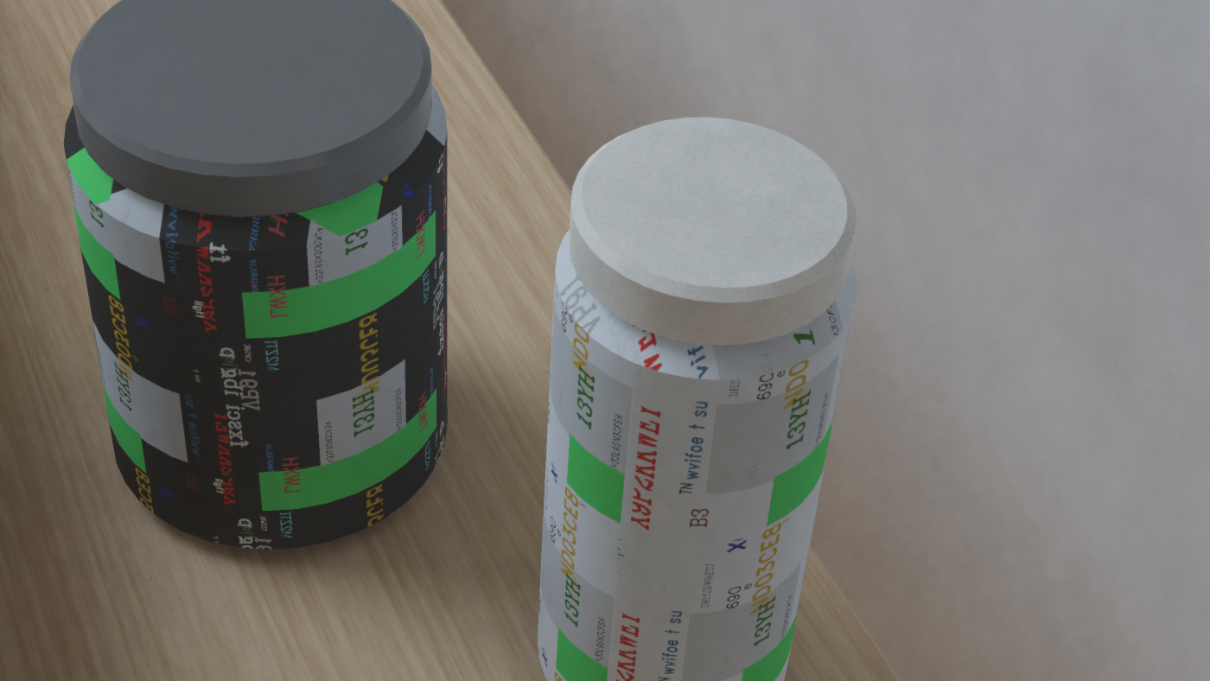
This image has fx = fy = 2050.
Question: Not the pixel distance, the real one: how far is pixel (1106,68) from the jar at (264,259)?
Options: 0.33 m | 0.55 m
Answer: 0.33 m

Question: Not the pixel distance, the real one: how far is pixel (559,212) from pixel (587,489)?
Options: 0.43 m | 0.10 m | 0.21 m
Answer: 0.21 m

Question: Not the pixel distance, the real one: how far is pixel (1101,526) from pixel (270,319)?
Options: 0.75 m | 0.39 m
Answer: 0.39 m

